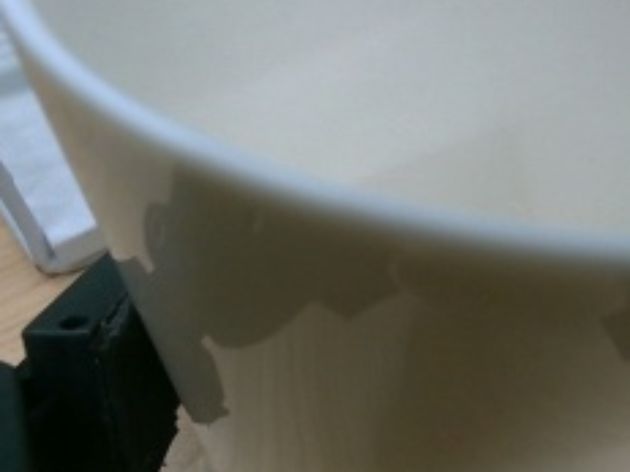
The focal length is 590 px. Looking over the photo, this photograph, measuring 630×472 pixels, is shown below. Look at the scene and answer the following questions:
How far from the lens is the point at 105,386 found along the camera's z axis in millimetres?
74

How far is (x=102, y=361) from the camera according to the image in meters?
0.074

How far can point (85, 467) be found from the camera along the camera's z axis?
7.8 centimetres

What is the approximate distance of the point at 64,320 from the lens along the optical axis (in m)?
0.077

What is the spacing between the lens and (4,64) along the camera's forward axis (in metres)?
0.233

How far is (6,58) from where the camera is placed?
23.4cm
